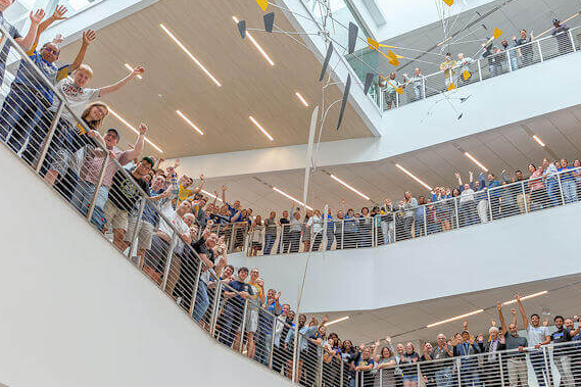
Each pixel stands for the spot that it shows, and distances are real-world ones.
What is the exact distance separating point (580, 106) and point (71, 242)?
10.1 meters

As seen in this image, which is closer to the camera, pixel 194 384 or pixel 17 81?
pixel 17 81

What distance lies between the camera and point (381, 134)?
13.8m

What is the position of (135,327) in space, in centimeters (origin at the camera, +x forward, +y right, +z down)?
(563, -146, 126)

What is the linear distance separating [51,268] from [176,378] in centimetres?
211

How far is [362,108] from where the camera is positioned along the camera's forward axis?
510 inches

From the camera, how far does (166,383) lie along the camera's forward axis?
5.97 metres

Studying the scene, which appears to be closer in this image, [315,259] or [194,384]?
[194,384]

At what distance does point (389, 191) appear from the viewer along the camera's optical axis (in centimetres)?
1521

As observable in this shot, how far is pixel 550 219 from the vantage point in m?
10.6

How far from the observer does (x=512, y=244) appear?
10.9m

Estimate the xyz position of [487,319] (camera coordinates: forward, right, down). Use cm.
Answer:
(1238, 422, 269)

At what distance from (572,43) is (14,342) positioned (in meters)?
11.4

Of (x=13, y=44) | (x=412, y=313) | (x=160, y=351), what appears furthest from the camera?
(x=412, y=313)

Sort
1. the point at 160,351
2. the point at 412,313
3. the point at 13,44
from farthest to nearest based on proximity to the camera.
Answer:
the point at 412,313, the point at 160,351, the point at 13,44

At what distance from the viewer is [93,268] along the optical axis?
5.17m

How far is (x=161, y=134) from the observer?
575 inches

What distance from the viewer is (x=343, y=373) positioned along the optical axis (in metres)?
9.38

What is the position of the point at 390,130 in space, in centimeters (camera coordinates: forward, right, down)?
(1368, 237, -150)

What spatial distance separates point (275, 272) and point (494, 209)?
4.92 metres

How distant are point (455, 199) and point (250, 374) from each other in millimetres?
6328

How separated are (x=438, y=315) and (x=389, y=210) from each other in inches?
98.7

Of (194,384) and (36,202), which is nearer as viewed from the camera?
(36,202)
